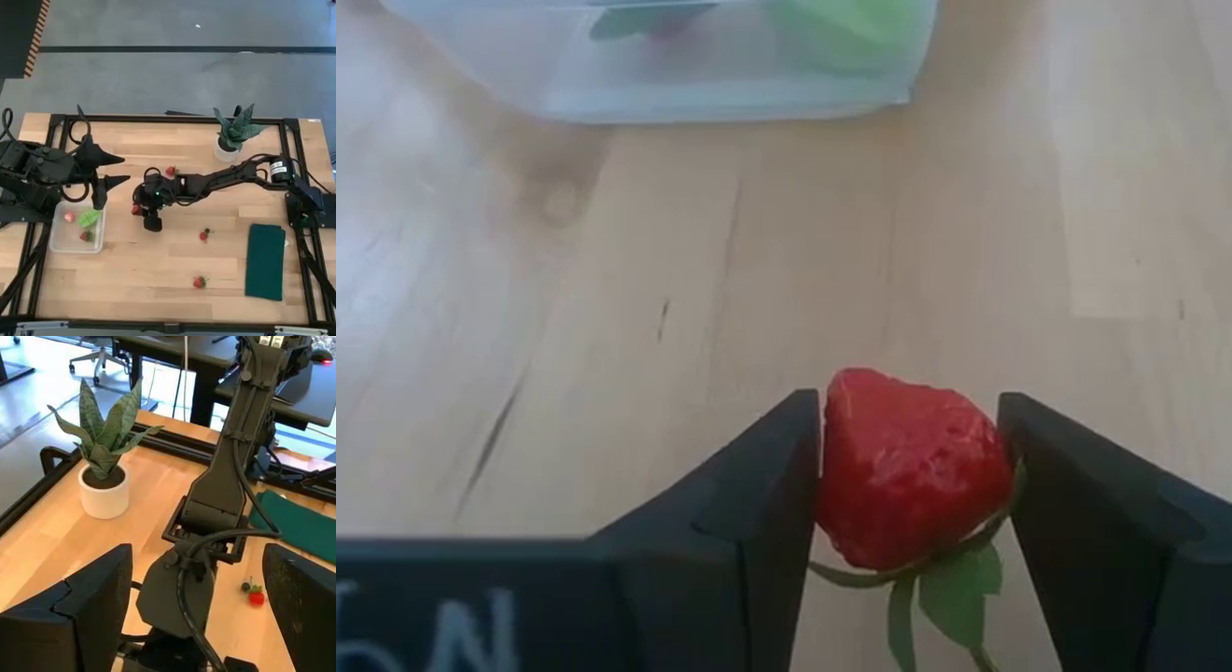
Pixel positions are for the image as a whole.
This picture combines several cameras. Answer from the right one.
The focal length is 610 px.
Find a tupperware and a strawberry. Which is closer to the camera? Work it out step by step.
Tupperware: at (538, 78), depth ≈ 18.8 cm
Strawberry: at (904, 469), depth ≈ 9.3 cm
Compare the depths: 9.3 < 18.8
Closer: strawberry
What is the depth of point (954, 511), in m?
0.094
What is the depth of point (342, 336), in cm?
18.1
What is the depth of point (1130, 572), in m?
0.066
